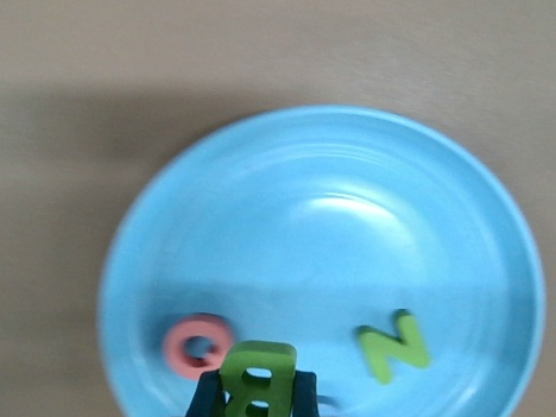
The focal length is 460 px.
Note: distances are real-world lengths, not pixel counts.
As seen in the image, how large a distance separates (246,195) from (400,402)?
0.428ft

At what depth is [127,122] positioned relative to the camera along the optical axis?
0.210 metres

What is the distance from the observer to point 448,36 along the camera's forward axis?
0.205 m

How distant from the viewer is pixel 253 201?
21.0cm

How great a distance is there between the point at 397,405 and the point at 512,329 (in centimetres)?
6.8

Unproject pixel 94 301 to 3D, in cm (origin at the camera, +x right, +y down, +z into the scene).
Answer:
(-9.0, 4.6, 22.4)

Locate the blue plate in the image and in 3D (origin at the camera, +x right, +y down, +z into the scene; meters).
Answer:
(321, 216), at (0.020, 0.004, 0.214)

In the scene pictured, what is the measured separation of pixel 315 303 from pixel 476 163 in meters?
0.097

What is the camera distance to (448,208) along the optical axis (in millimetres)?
206

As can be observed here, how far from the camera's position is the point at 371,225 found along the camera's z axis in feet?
0.704

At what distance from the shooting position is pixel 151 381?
21.6 centimetres

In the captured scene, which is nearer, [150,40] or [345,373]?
[150,40]

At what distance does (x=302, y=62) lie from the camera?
20.7 cm

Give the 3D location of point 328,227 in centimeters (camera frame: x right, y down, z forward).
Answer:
(2.4, 0.9, 21.4)

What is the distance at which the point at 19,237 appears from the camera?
21.9 centimetres

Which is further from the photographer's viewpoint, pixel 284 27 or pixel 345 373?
pixel 345 373

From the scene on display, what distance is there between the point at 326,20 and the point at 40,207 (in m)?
0.156
